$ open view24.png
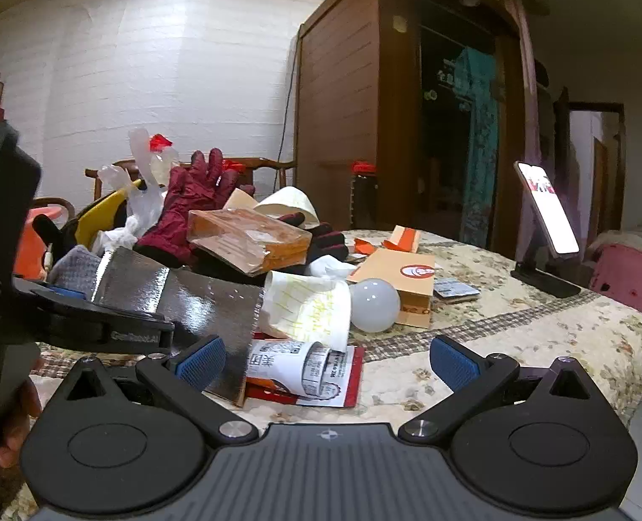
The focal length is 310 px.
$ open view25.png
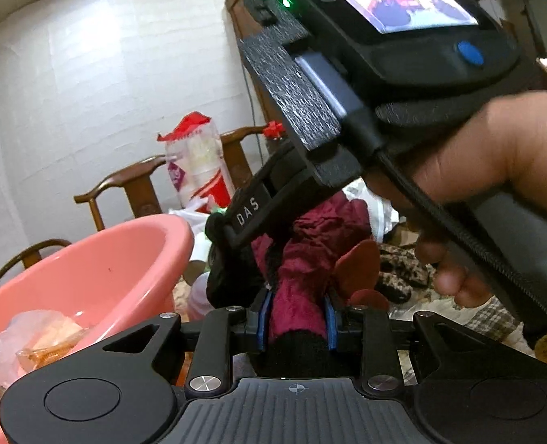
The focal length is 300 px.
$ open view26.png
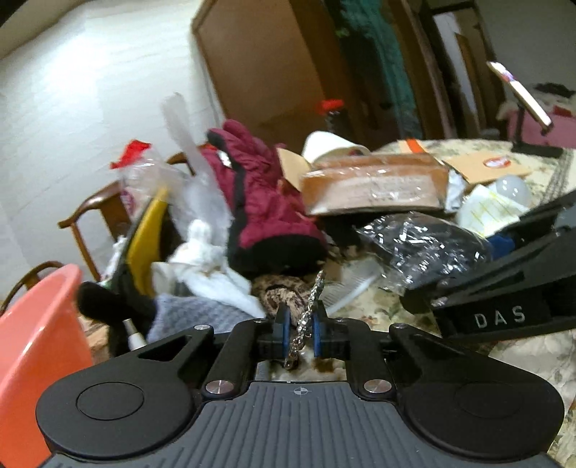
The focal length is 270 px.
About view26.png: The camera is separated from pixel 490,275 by 4 inches.
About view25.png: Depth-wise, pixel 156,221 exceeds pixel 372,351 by 7 inches.
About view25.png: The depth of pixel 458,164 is 3 inches.
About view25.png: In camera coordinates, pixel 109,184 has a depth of 38 inches.
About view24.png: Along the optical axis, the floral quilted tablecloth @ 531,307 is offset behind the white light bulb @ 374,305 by 2 inches.
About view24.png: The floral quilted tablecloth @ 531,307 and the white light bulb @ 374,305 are 8 inches apart.
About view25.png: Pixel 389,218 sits 12 inches from the camera.
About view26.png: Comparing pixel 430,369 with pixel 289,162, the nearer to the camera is pixel 430,369.
